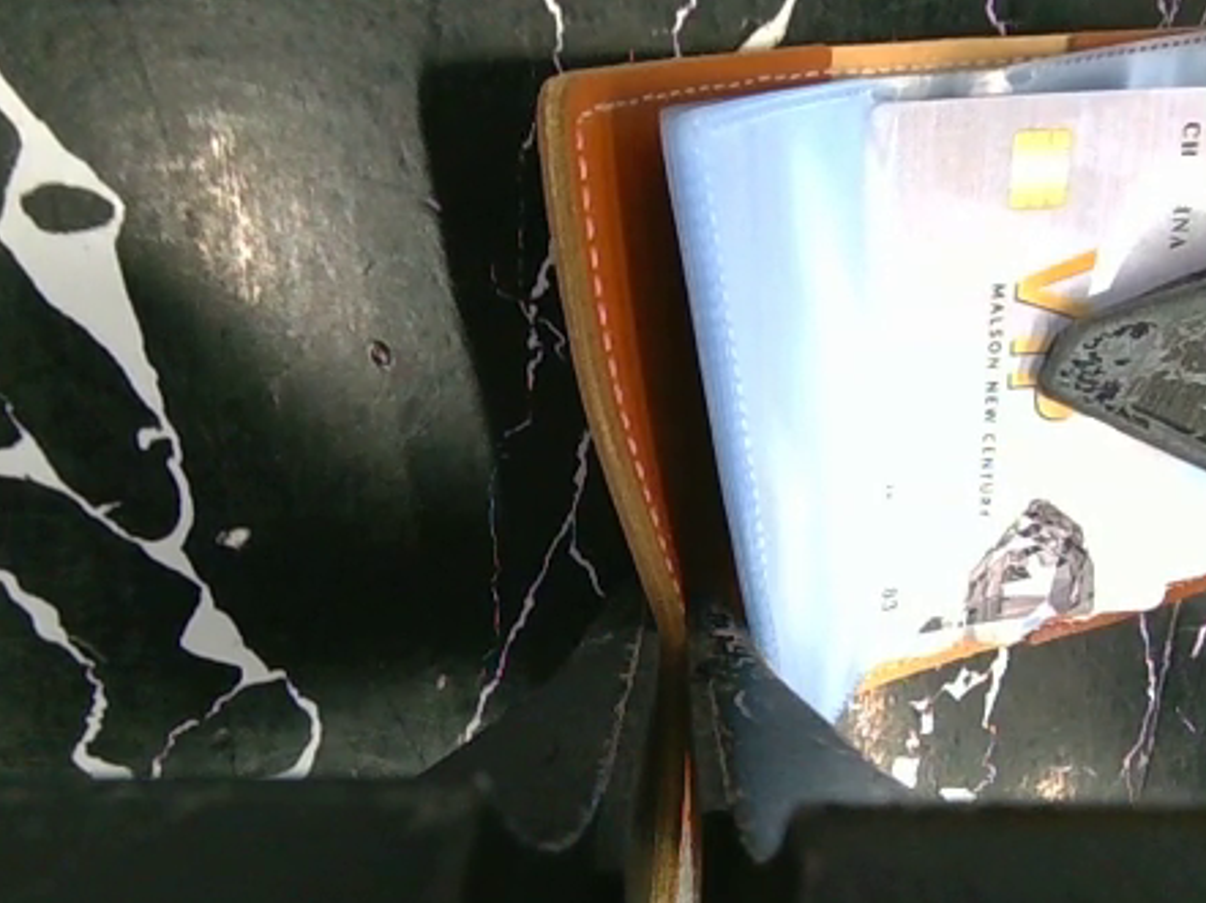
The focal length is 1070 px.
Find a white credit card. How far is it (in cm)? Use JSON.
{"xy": [1021, 214], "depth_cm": 15.6}
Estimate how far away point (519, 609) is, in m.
0.14
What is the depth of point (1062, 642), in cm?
22.1
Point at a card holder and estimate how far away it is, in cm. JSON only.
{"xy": [615, 249], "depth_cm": 11.7}
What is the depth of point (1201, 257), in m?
0.17
